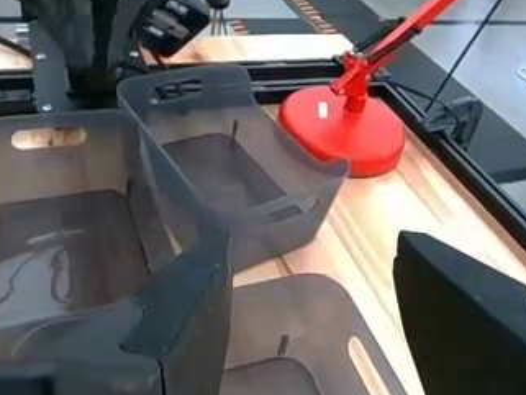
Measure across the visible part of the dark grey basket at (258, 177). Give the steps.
True size: about 20.2 cm
Edges: (189, 69), (307, 241)
Size in pixels = sqrt((307 - 189)^2 + (241 - 69)^2) = 209 px
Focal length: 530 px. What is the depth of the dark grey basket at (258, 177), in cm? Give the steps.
Distance from the camera = focal length * true size / size in pixels = 530 * 20.2 / 209 = 51.2 cm
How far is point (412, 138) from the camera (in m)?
0.645
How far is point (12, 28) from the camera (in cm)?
66.7
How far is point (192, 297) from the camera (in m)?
0.073
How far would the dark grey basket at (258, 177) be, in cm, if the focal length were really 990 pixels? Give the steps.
Distance from the camera = focal length * true size / size in pixels = 990 * 20.2 / 209 = 95.7 cm
